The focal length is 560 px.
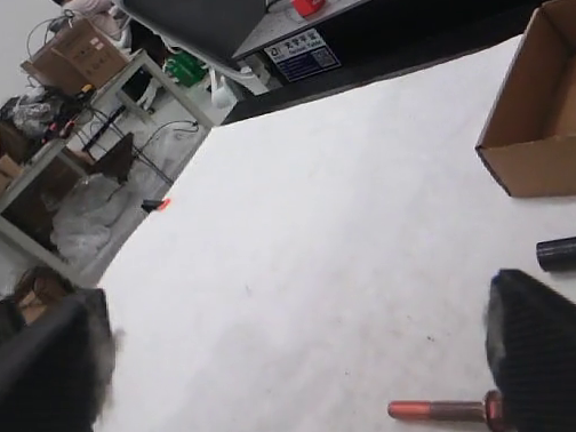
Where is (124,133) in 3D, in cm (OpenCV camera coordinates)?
(-91.8, -46.4, 313.7)

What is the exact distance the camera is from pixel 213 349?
19.22 inches

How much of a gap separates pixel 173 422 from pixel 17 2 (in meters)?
4.296

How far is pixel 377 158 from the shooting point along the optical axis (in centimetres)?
51.4

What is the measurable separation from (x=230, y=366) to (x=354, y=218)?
0.156 metres

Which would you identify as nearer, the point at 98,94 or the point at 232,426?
the point at 232,426

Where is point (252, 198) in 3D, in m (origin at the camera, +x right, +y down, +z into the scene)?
(-0.040, -0.020, 0.628)

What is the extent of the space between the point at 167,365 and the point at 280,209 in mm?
178

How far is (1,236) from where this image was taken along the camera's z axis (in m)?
2.253

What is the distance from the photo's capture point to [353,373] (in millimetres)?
369

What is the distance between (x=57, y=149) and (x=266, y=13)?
1.546 meters

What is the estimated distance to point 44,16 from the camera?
160.02 inches

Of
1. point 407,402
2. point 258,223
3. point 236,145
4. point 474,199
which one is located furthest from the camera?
point 236,145

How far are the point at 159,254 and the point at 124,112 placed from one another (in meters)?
2.709

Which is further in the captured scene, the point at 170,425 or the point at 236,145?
the point at 236,145

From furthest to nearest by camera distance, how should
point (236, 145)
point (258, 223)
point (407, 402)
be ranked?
point (236, 145)
point (258, 223)
point (407, 402)

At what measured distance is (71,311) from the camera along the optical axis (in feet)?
0.378

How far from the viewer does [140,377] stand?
1.749 feet

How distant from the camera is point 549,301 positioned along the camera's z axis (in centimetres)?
10.9

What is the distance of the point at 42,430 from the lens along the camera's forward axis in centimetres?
9.8

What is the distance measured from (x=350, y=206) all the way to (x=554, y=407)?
39.1 cm

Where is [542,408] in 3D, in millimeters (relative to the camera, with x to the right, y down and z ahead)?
(46, 35, 106)

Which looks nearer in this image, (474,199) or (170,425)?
(474,199)
